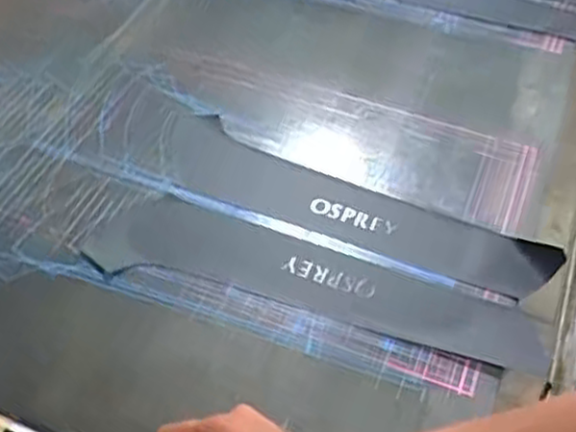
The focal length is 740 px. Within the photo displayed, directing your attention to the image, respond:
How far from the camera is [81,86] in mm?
867

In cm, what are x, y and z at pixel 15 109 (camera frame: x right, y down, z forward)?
(-31.0, -12.2, 84.7)

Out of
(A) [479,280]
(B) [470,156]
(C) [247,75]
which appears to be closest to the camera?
(A) [479,280]

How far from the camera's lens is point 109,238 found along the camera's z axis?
0.737 m

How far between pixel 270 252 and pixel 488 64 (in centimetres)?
39.8

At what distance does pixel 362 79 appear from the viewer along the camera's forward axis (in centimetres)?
98.1

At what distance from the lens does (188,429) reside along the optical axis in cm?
49.5

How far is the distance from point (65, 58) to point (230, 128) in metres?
0.231

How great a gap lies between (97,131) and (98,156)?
0.035m

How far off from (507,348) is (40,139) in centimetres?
53.5

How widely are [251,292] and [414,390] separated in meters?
0.174

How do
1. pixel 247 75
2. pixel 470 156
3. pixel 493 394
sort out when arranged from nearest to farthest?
pixel 493 394 < pixel 470 156 < pixel 247 75

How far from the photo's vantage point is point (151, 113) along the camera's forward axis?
0.844 meters

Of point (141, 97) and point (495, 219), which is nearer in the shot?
point (495, 219)

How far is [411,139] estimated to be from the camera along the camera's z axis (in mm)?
832

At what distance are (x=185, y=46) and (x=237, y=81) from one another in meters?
0.092

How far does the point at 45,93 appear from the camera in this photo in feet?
2.815

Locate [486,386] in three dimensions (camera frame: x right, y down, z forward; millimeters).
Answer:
(174, 150, 646)

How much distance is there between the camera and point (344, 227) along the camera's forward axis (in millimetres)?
754

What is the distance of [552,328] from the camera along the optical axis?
2.233 ft

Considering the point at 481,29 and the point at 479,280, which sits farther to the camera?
the point at 481,29

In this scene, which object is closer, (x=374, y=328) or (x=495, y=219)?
(x=374, y=328)

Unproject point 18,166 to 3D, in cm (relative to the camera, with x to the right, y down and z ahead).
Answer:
(-28.7, -5.2, 79.4)
